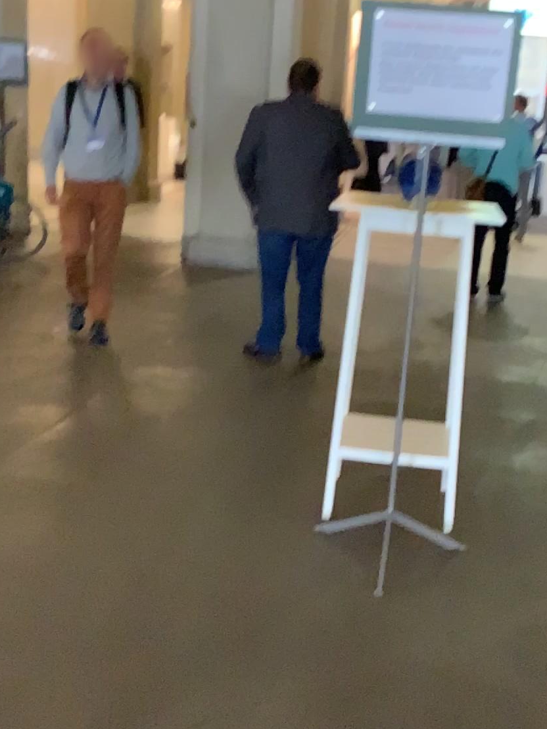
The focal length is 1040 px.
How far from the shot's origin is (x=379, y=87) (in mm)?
3266

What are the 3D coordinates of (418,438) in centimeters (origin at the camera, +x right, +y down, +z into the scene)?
(57, 29, 410)

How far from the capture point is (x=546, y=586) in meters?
3.45

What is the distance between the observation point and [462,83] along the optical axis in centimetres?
321

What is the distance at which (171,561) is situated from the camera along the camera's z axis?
3.45m

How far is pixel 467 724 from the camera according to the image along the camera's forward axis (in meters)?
2.62

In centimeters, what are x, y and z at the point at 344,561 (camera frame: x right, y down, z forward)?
(24, 67, 354)

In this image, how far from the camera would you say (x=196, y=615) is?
3.10m

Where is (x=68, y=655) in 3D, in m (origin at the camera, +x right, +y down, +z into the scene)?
(-0.56, 0.79, 2.84)

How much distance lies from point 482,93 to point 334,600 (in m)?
1.64

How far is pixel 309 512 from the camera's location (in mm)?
3960

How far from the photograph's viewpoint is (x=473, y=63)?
10.5 ft

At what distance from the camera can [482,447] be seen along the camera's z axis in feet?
15.9
